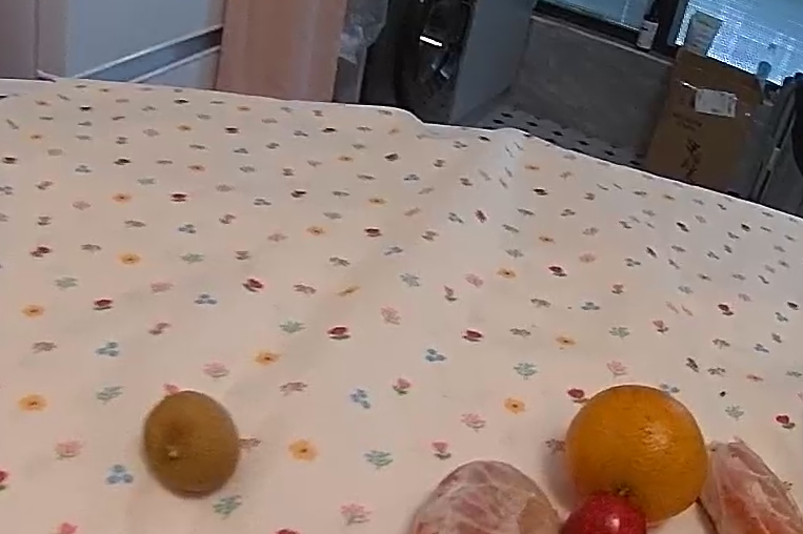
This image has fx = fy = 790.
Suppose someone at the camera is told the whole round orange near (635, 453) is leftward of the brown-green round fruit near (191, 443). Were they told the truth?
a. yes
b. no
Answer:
b. no
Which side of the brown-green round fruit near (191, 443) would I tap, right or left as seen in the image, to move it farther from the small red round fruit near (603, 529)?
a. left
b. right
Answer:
b. right
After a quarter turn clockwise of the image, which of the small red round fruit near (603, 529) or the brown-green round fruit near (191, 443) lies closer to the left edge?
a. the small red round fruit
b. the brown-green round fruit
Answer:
a. the small red round fruit
